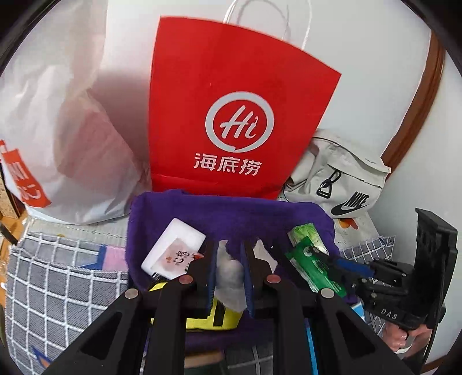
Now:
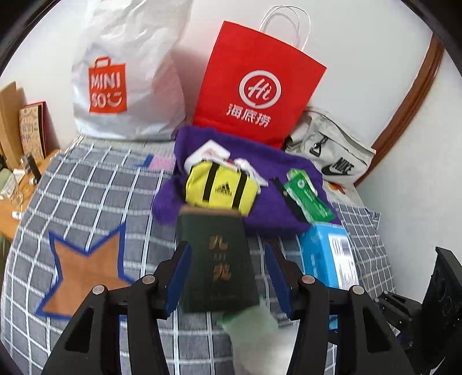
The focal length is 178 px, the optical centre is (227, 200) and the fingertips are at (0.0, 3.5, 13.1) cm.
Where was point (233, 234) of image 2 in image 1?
out of view
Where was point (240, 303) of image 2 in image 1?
out of view
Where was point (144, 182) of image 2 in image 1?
[101, 293]
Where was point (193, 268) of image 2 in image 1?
out of view
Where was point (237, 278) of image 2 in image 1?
out of view
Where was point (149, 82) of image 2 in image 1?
[53, 167]
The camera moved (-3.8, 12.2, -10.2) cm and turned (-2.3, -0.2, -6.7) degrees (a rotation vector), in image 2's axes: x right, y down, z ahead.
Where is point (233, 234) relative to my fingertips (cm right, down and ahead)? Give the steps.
Match in image 1: out of view, so can't triangulate
Depth by eye ≈ 19.8 cm
Right of the camera = (x - centre x) * depth / focal length = (233 - 227) * 19.8 / 178 = 0.7 cm
Down from the camera = (y - centre y) * depth / focal length = (234 - 200) * 19.8 / 178 = 3.8 cm
Offset = (right, down, depth) - fingertips = (0.7, 3.8, 19.8) - (0.0, 3.5, 13.1) = (0.7, 0.3, 6.7) cm
Would closing now pinch that exact spot? no
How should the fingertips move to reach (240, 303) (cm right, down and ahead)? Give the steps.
Match in image 1: out of view, so can't triangulate
Depth by eye ≈ 15.2 cm
Right of the camera ≈ 1.2 cm
Down from the camera ≈ 10.1 cm
Offset = (right, down, depth) - fingertips = (1.2, 10.1, 15.2) - (0.0, 3.5, 13.1) = (1.2, 6.6, 2.1) cm
Would closing now pinch that exact spot? no
